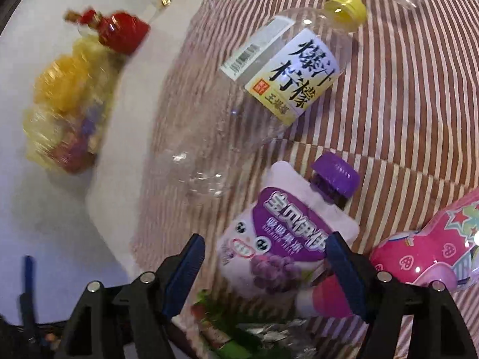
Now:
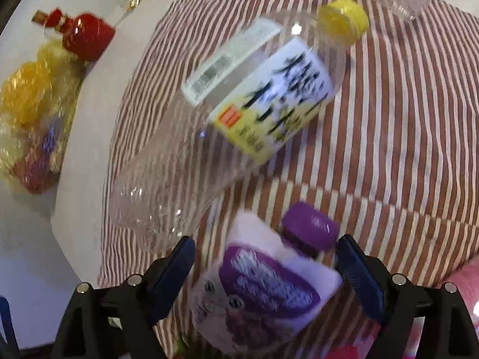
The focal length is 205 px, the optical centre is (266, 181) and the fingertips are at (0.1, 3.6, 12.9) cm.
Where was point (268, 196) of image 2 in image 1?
[289, 157]
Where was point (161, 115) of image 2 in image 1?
[201, 95]
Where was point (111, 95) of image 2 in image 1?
[151, 82]
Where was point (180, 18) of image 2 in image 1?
[212, 14]
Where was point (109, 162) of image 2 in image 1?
[151, 138]
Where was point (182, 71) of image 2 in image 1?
[218, 58]
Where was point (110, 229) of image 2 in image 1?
[148, 198]
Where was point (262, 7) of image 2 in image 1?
[284, 3]
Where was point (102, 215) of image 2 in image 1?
[140, 185]
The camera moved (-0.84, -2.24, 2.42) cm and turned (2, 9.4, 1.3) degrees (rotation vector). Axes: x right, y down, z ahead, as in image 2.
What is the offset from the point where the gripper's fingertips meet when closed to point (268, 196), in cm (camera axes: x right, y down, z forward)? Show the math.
In image 1: (289, 157)
Lens distortion: small
Without the rotation = (289, 157) rotated by (-2, -9.4, -1.3) degrees = (255, 164)
Shift in y = 164 − 196 = -32 px
Pixels from centre = 164 − 181 = -17 px
Depth = (focal length × move down − pixels from centre × move ahead) ÷ shift = (205 × (-2.24) − (-17) × 2.42) ÷ (-32) = (-459.2 − (-41.14)) ÷ (-32) = -418.06 ÷ (-32) = 13.1 cm
Right of the camera = (x − centre x) × depth ÷ focal length = (268 − 266) × 13.1 ÷ 205 = 0.1 cm
Down from the camera = (y − centre y) × depth ÷ focal length = (196 − 181) × 13.1 ÷ 205 = 1.0 cm
Offset = (right, down, depth) − fingertips = (0.1, 1.0, 13.1) − (0.1, 3.6, 12.9) = (0.0, -2.6, 0.2) cm
Would closing now pinch that exact spot? no
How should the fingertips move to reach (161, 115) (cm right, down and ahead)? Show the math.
In image 1: (201, 95)
Lens distortion: too large to triangulate
Depth by eye ≈ 15.2 cm
Right of the camera ≈ -9.0 cm
Down from the camera ≈ -5.7 cm
Offset = (right, down, depth) − fingertips = (-9.0, -5.7, 15.2) − (0.1, 3.6, 12.9) = (-9.1, -9.3, 2.3) cm
Would closing now pinch that exact spot? no
